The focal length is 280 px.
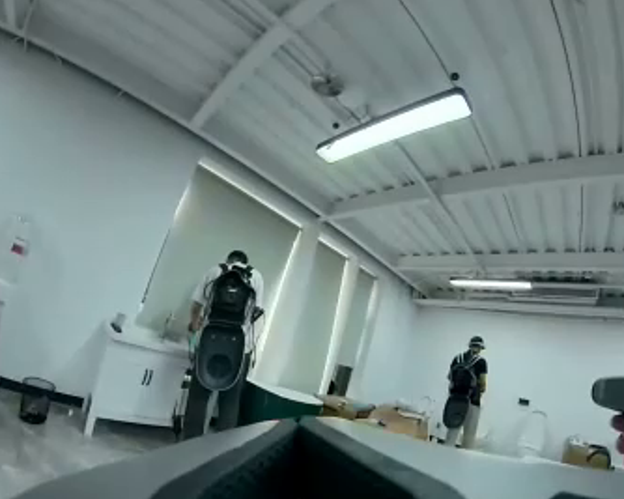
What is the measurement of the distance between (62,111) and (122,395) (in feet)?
7.72

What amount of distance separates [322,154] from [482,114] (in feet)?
4.01

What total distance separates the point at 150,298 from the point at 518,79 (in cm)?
318.8

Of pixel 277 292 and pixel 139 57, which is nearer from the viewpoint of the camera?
pixel 139 57

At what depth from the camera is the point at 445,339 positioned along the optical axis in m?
4.84

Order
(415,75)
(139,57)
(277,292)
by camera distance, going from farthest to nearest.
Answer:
(277,292), (139,57), (415,75)

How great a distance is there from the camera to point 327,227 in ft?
12.90

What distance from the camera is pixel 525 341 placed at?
392.2 cm

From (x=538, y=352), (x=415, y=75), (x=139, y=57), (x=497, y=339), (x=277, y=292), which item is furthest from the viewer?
(x=497, y=339)

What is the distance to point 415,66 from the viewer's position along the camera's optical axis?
1.62 meters

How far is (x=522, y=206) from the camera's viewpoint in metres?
2.53

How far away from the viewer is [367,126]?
6.140 feet

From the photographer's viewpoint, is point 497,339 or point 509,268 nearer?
point 509,268

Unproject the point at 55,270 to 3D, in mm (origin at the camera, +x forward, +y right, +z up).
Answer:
(1697, -1978, -106)

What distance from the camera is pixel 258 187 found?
314.3cm

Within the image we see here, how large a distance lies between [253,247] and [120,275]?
1.41 m

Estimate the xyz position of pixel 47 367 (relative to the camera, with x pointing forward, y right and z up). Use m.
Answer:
(1.545, -2.052, -0.861)

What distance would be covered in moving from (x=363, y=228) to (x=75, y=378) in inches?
147.73

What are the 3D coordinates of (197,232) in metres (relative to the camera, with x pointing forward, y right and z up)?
(2.622, -1.113, 0.179)

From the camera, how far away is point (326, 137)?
2.53 metres

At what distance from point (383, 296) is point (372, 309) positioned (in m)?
0.32

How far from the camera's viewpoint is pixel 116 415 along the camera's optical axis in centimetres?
151.8

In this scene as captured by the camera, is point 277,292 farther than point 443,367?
No
